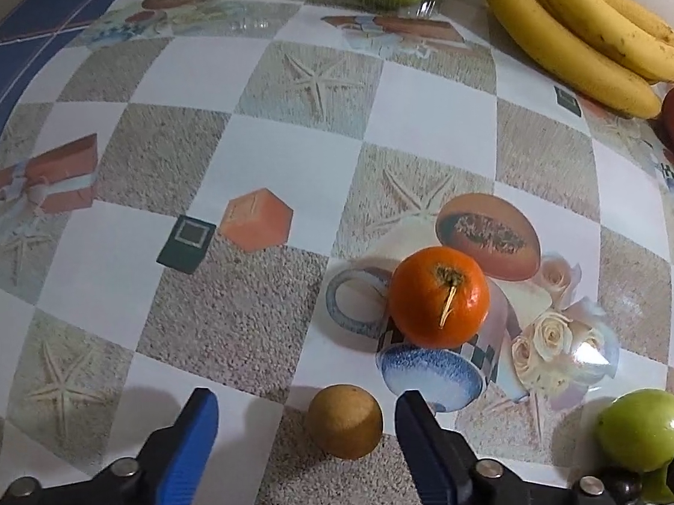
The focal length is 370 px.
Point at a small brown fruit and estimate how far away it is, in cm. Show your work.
Location: (345, 431)
Opposite edges: (307, 410), (383, 432)
Span in the image = sqrt((383 - 307)**2 + (432 - 410)**2) = 79 px
Actual span ~ 2.6 cm
Depth = focal length * actual span / span in the image = 370 * 2.6 / 79 = 12.2 cm
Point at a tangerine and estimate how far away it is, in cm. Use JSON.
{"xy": [439, 296], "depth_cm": 11.4}
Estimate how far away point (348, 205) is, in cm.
15.6
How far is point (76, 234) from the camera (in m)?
0.160
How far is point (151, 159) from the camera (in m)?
0.166
